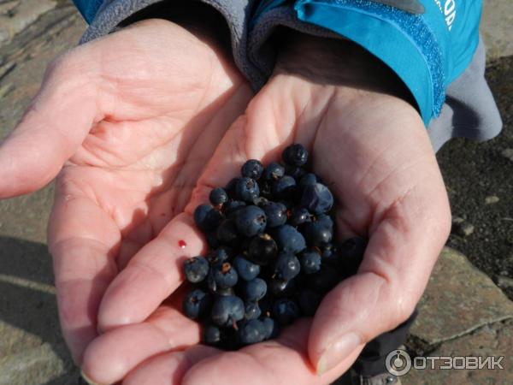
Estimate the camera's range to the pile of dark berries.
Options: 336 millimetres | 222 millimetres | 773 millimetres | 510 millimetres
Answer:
336 millimetres
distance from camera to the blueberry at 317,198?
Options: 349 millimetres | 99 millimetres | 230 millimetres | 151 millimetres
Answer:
349 millimetres
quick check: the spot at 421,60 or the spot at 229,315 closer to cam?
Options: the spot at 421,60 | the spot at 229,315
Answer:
the spot at 229,315
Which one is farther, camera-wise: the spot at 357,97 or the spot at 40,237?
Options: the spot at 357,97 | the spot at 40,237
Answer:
the spot at 40,237
